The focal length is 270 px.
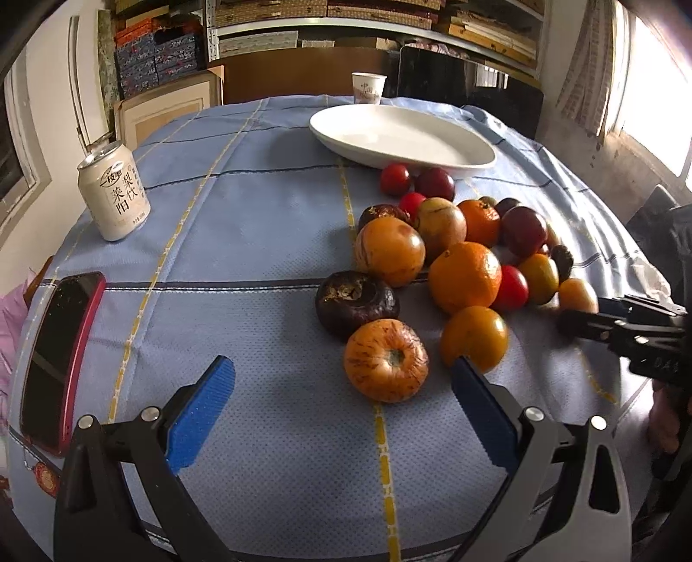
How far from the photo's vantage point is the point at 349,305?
0.14 metres

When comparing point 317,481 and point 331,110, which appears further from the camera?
point 331,110

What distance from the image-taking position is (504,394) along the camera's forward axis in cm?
7.3

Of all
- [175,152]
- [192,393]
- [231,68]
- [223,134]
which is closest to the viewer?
[192,393]

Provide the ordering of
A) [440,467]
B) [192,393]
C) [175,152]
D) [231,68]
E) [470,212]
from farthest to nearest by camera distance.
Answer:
[231,68] > [175,152] > [470,212] > [440,467] > [192,393]

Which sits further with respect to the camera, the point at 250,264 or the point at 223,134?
the point at 223,134

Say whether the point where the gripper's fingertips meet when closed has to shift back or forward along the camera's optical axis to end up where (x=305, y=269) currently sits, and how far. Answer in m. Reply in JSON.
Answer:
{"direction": "forward", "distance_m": 0.052}

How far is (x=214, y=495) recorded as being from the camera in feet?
0.28

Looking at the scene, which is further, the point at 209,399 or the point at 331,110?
the point at 331,110

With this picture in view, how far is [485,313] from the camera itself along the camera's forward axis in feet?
0.40

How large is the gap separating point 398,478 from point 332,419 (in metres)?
0.04

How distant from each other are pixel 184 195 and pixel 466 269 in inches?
11.02

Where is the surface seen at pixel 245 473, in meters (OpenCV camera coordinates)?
(-0.045, 0.088, 0.095)

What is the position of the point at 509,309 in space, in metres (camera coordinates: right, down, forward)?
(0.114, 0.016, 0.155)

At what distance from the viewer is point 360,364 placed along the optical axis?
0.370 feet

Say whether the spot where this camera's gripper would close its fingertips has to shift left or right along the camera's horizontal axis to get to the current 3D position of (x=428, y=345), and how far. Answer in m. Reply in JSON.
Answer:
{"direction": "right", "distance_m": 0.050}

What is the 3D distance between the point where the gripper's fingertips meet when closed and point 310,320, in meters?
0.04

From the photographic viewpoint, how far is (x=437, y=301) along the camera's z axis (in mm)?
156

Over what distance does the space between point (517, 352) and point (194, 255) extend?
9.62 inches

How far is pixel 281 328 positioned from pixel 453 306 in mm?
101

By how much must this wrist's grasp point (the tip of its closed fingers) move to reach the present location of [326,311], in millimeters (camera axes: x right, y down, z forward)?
(-8, -20, 14)

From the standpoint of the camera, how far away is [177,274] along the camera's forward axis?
0.17 m

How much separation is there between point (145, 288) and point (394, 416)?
0.19m

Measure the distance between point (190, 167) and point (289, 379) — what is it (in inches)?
12.26

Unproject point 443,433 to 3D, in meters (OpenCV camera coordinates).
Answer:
(0.050, 0.074, 0.110)

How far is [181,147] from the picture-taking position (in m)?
0.34

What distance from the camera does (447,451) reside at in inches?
4.07
